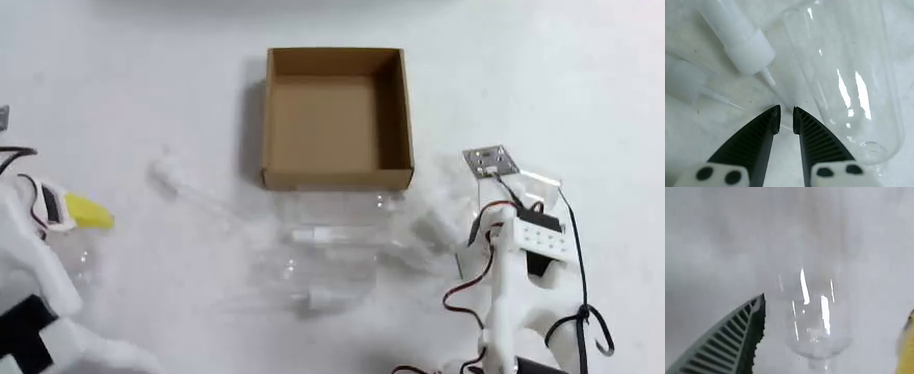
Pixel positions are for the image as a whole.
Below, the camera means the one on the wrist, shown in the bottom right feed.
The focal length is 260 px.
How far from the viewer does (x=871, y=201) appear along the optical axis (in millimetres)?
132

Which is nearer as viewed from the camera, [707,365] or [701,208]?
[707,365]

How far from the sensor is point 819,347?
6.87 inches

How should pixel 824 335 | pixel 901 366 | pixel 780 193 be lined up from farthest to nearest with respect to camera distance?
pixel 824 335 > pixel 780 193 > pixel 901 366

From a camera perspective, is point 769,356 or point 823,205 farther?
point 769,356

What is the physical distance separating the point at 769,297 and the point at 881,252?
0.068 metres

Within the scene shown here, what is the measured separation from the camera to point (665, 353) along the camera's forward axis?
17.5 centimetres

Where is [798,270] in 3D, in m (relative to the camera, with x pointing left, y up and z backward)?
(-0.005, 0.005, -0.149)

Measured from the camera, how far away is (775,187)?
0.128 metres

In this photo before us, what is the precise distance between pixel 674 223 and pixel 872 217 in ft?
0.339

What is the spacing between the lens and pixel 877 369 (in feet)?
0.607

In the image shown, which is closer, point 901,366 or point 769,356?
point 901,366

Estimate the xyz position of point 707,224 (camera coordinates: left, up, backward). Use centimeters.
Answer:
(4.3, 2.9, -13.6)

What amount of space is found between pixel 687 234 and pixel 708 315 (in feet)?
0.170

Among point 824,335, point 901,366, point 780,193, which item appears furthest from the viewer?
point 824,335

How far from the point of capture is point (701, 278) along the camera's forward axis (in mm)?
151

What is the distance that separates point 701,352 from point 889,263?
108mm

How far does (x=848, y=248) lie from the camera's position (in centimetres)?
14.3

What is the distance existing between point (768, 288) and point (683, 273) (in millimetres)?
49

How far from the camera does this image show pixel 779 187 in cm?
12.7

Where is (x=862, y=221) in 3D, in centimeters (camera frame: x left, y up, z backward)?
(-3.8, 3.1, -13.6)

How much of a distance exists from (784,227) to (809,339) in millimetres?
76

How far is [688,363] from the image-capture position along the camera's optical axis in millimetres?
88
